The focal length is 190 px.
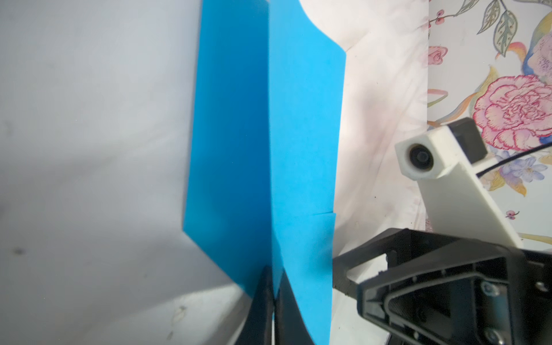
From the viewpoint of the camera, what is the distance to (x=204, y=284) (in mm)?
75

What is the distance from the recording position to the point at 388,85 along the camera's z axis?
0.797 feet

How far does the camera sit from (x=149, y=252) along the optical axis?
0.06 metres

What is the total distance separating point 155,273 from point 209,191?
30 mm

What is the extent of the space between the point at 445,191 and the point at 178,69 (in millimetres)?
180

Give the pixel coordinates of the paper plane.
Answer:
(263, 134)

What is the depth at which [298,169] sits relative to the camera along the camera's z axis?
4.16 inches

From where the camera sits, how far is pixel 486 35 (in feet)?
1.50

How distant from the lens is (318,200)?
123 mm

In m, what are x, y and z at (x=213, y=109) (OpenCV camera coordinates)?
(-0.021, -0.019, 0.067)

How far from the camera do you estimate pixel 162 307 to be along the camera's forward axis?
0.212 feet

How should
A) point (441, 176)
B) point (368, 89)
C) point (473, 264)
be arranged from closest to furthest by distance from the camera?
1. point (473, 264)
2. point (441, 176)
3. point (368, 89)

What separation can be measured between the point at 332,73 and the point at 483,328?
0.517 feet

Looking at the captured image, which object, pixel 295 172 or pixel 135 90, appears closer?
pixel 135 90

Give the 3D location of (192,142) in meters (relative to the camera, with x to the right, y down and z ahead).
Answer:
(-0.029, -0.008, 0.069)

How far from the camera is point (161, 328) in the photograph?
0.07 m

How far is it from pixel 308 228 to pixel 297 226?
0.039 ft

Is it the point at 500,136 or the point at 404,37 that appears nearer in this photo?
the point at 404,37
